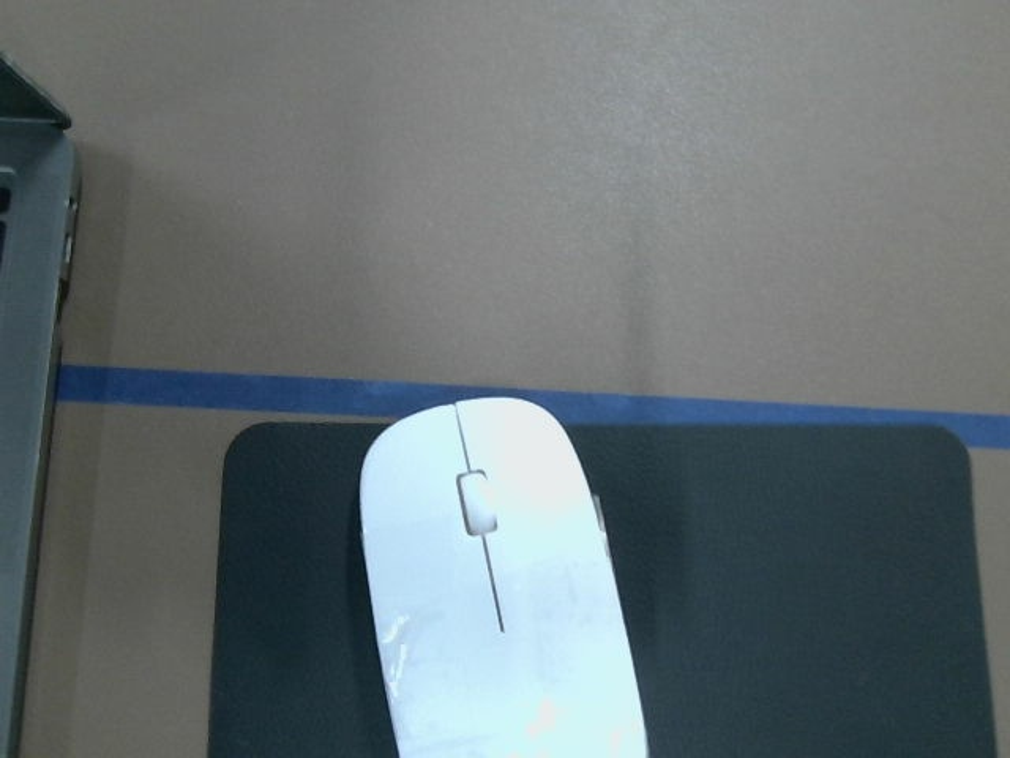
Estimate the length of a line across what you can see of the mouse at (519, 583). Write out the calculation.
Real size ~ 5.6 cm
Edges: (372, 610), (611, 567)
Size in the image = sqrt((611 - 372)**2 + (610 - 567)**2) = 243 px
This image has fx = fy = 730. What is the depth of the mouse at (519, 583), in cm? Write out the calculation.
Depth = focal length * real size / size in the image = 730 * 5.6 / 243 = 16.8 cm
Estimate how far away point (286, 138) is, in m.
0.20
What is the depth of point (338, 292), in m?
0.20
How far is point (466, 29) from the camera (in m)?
0.21
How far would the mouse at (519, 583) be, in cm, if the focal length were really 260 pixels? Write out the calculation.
Depth = focal length * real size / size in the image = 260 * 5.6 / 243 = 6.0 cm
